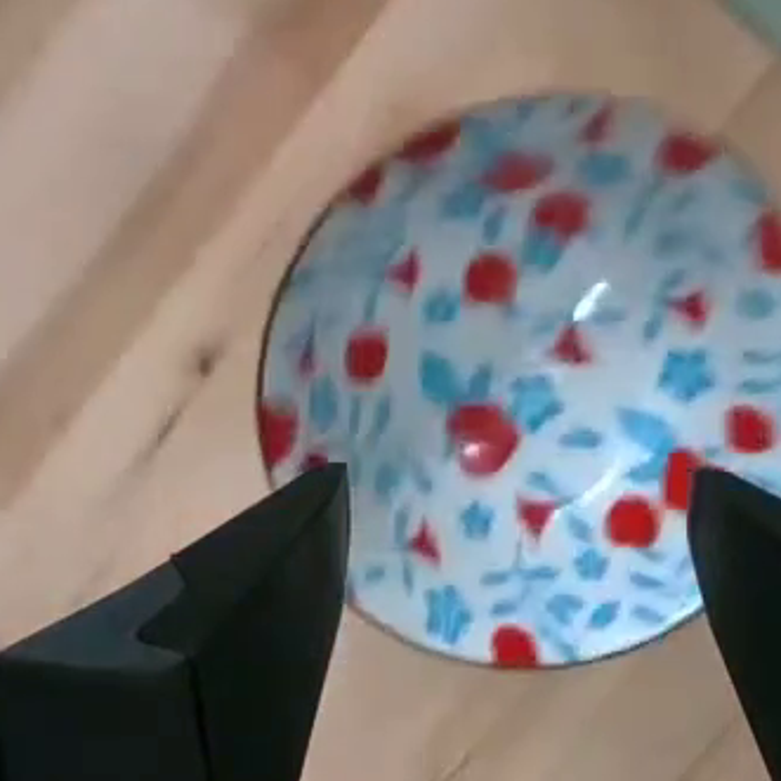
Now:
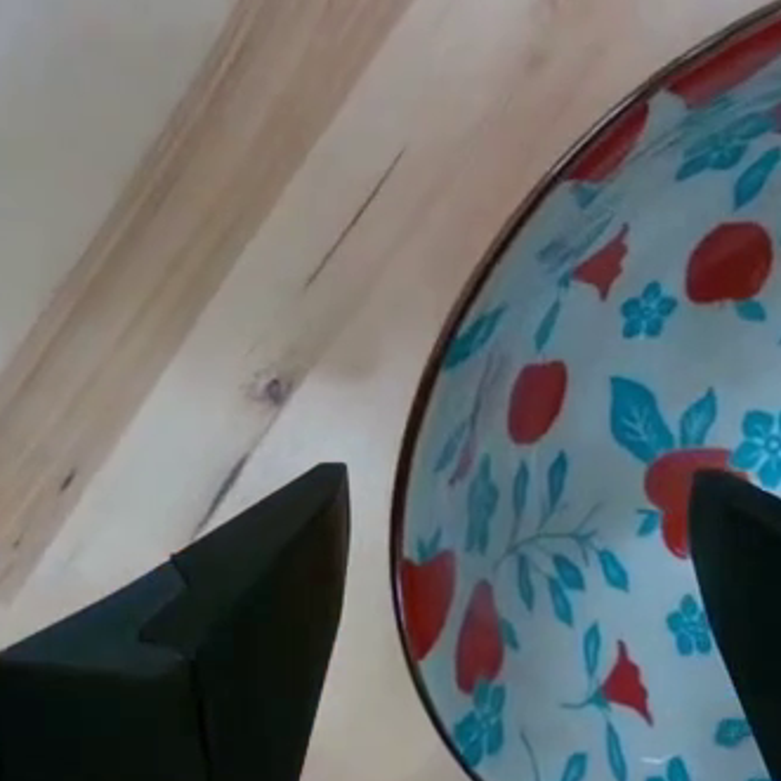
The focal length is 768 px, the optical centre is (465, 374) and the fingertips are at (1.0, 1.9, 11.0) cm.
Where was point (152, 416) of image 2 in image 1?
[120, 379]
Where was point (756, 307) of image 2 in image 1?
[511, 307]
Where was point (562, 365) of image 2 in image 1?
[386, 342]
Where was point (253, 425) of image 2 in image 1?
[188, 388]
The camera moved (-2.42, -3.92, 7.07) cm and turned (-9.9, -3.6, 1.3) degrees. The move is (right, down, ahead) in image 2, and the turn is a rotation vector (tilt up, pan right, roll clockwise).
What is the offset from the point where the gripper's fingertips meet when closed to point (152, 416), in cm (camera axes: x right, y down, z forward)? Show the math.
In image 1: (120, 379)
Lens distortion: small
Without the rotation = (120, 379) rotated by (9.9, 3.6, -1.3) degrees = (171, 254)
Shift in y = 254 - 416 = -162 px
Pixels from centre = 254 - 374 = -120 px
Depth = (focal length * move down - pixels from centre * move ahead) / shift = (768 * (-3.92) - (-120) * 7.07) / (-162) = (-3010.56 - (-848.4)) / (-162) = -2162.16 / (-162) = 13.3 cm
Right of the camera = (x - centre x) * depth / focal length = (152 - 465) * 13.3 / 768 = -5.4 cm
Down from the camera = (y - centre y) * depth / focal length = (416 - 374) * 13.3 / 768 = 0.7 cm
From the fingertips = (right, down, depth) - fingertips = (-5.4, 0.7, 13.3) - (1.0, 1.9, 11.0) = (-6.4, -1.2, 2.3) cm
Between the fingers? no
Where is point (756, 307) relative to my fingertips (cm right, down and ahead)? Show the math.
In image 1: (511, 307)
Lens distortion: small
Without the rotation = (511, 307) rotated by (9.9, 3.6, -1.3) degrees = (559, 167)
Shift in x = 559 - 756 = -197 px
Pixels from centre = 559 - 465 = 94 px
Depth = (focal length * move right - pixels from centre * move ahead) / shift = (768 * (-2.42) - 94 * 7.07) / (-197) = (-1858.56 - 664.58) / (-197) = -2523.14 / (-197) = 12.8 cm
Right of the camera = (x - centre x) * depth / focal length = (756 - 465) * 12.8 / 768 = 4.9 cm
Down from the camera = (y - centre y) * depth / focal length = (307 - 374) * 12.8 / 768 = -1.1 cm
From the fingertips = (right, down, depth) - fingertips = (4.9, -1.1, 12.8) - (1.0, 1.9, 11.0) = (3.9, -3.0, 1.8) cm
Between the fingers? no
